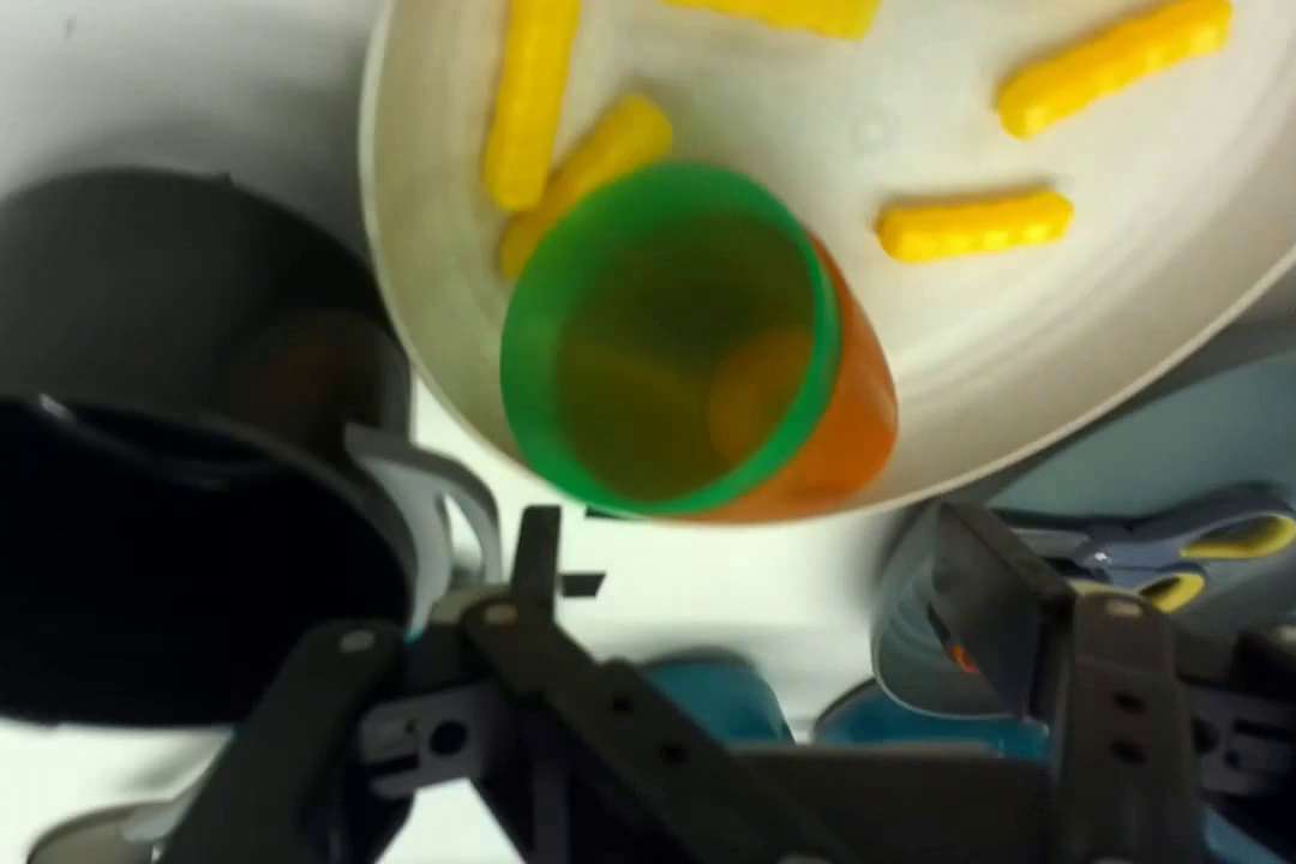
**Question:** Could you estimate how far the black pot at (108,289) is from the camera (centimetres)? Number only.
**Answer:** 17.3

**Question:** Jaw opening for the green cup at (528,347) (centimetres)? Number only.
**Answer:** 7.4

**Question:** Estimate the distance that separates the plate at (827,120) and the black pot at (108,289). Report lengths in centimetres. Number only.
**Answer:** 16.8

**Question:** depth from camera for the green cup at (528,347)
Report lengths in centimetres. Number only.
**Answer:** 19.4

